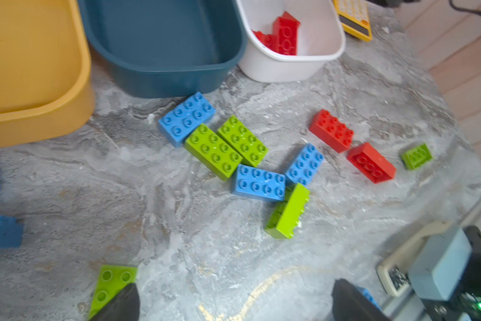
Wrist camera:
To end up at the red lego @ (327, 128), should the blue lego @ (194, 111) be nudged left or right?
right
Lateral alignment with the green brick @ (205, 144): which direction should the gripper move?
left
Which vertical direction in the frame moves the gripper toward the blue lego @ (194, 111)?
up
